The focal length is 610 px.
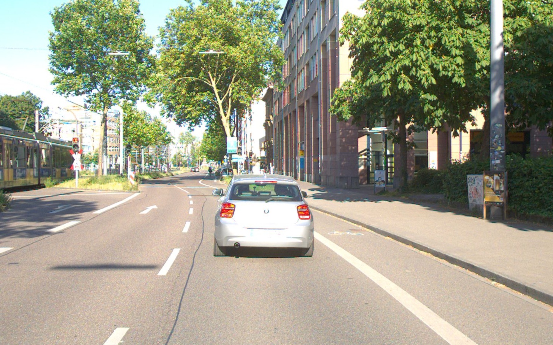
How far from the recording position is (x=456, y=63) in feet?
61.2

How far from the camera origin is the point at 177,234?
14.3m

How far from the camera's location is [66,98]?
4363 cm

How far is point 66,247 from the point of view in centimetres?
1190

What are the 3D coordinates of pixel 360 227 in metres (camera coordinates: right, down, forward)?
(2.29, 1.43, 16.63)

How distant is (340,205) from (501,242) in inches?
482

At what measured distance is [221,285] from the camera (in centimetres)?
819

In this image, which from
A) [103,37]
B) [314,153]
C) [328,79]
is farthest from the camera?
[314,153]

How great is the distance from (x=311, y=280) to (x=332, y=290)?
0.74 metres

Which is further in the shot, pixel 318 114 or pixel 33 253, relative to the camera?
pixel 318 114

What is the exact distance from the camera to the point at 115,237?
13671 millimetres

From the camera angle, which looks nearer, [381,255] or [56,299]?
[56,299]

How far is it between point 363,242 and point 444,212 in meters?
6.46

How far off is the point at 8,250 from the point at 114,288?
4490 mm

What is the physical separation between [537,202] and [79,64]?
34068 millimetres

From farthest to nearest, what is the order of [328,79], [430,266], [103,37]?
1. [328,79]
2. [103,37]
3. [430,266]

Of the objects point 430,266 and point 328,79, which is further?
point 328,79

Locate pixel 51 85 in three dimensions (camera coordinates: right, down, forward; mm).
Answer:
(-15964, -5896, 43798)

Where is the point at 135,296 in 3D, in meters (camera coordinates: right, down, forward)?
(-1.70, 1.42, 7.42)

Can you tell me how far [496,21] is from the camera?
53.8ft

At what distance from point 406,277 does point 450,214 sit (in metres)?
9.61

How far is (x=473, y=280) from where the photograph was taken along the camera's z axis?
8772 millimetres

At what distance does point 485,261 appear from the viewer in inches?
385
